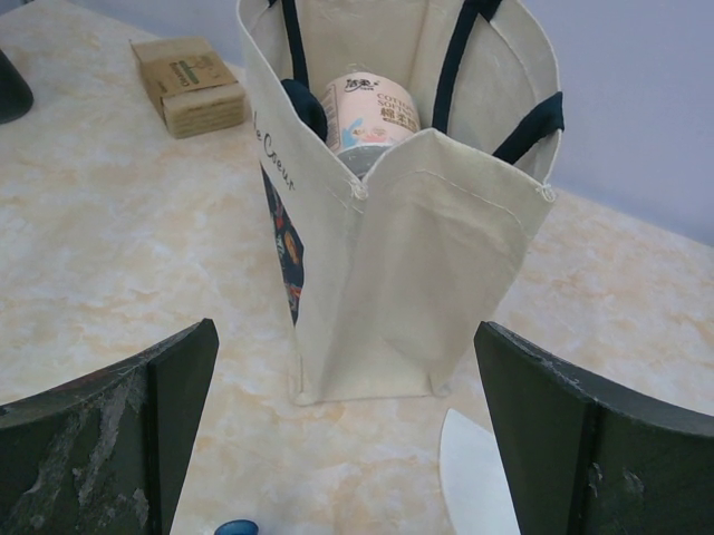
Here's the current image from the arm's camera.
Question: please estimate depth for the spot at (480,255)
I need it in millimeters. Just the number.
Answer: 266

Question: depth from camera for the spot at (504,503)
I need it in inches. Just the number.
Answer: 14.4

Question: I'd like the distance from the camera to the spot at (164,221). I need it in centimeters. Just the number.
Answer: 47.4

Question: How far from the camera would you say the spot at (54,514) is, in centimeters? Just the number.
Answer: 6.8

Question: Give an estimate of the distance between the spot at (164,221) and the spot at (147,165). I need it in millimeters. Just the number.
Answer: 92

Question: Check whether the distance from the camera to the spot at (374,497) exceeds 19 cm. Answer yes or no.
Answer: yes

